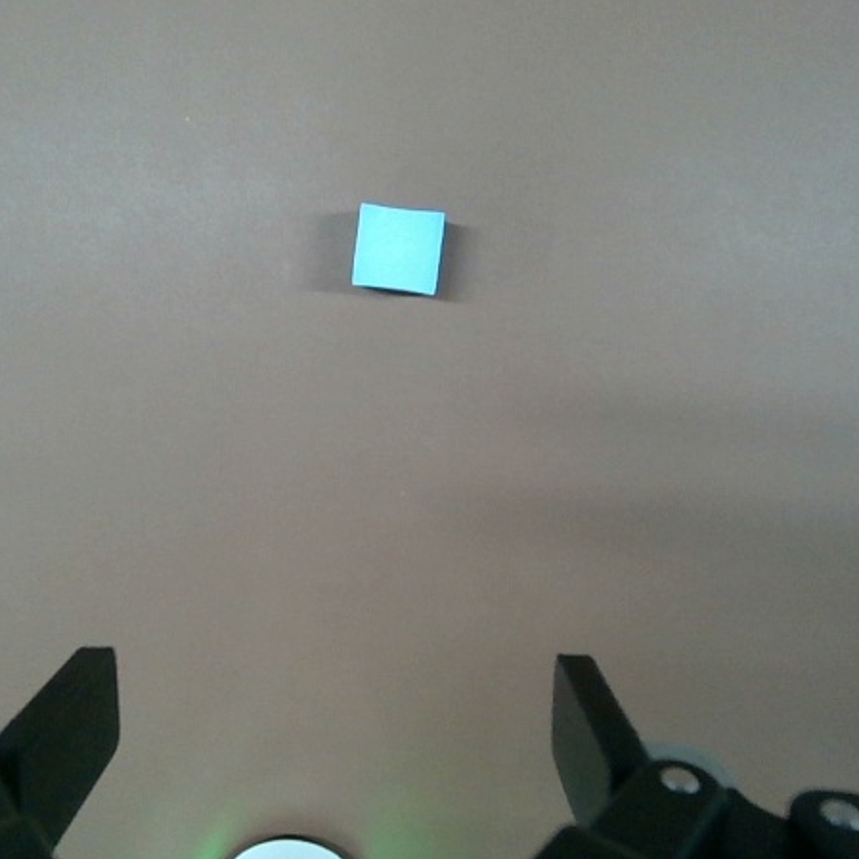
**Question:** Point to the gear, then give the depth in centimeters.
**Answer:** I can't tell, because I don't see any gear.

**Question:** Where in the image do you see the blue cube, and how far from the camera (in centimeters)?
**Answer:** <398, 251>, 54.1 cm

